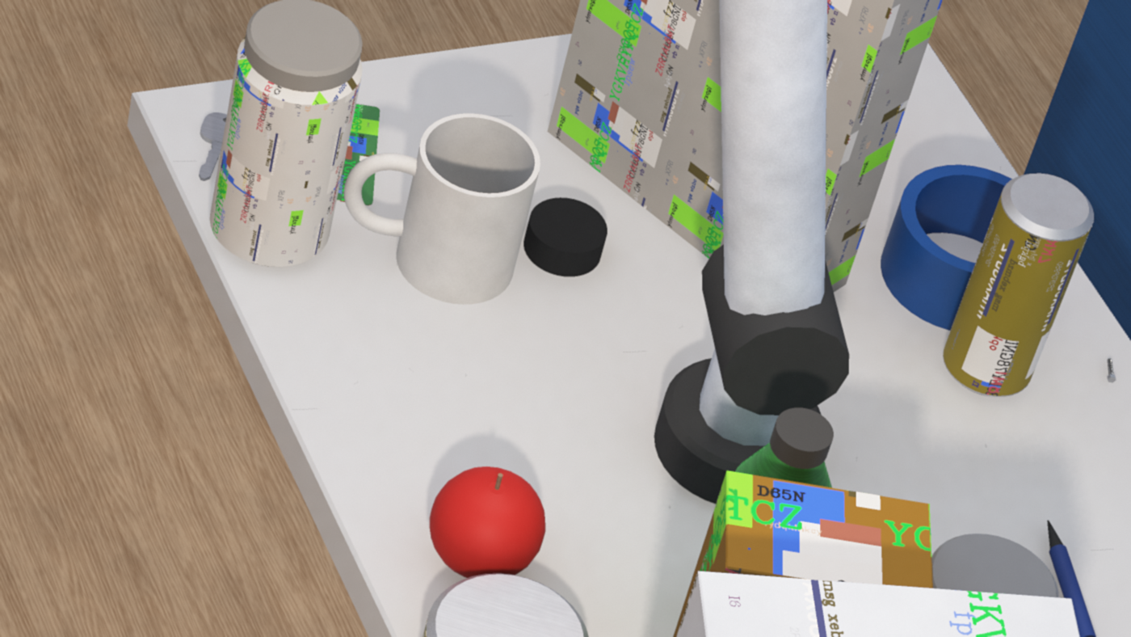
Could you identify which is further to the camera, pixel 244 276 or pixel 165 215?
pixel 165 215

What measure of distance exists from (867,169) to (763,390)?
18.4cm

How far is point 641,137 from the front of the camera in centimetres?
217.9

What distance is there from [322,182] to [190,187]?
110 millimetres

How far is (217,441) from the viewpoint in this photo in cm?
284.3

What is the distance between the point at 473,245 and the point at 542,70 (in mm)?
223

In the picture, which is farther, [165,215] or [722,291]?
[165,215]

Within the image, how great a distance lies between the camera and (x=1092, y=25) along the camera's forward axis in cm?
250.5

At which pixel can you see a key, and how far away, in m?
[213, 137], 2.172 m

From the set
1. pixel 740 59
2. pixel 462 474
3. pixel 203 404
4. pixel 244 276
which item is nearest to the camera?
pixel 740 59

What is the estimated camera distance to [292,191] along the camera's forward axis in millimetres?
2063

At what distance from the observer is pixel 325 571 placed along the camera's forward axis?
2.771 metres

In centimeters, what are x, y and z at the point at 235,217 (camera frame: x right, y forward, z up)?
(-18.4, 208.5, 5.7)

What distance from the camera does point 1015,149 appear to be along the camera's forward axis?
3269 mm

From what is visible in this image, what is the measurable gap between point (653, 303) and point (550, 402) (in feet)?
0.356

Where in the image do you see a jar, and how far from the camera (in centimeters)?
[287, 132], 203.1 centimeters

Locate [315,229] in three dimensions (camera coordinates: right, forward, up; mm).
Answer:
(-140, 2095, 50)

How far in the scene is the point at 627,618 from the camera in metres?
1.974

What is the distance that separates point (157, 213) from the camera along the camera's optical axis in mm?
3008
